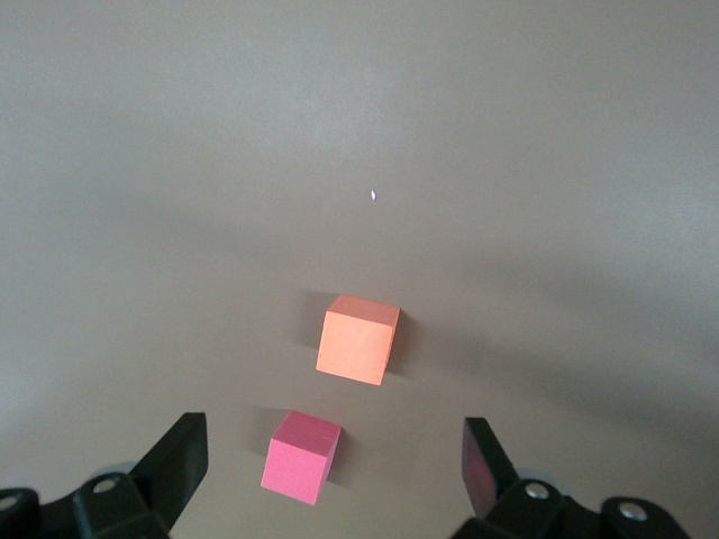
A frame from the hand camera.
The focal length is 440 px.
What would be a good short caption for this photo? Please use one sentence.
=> An orange block and a pink block sit on a plain grey surface in front of a black gripper.
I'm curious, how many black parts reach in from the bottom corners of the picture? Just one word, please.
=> Two
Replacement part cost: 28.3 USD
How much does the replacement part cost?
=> 28.3 USD
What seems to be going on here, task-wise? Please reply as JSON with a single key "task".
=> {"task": "a robot gripper appears to be getting ready to pick up or move blocks"}
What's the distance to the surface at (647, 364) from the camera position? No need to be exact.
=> 0.41 meters.
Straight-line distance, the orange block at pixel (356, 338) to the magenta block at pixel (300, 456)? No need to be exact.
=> 0.14 meters.
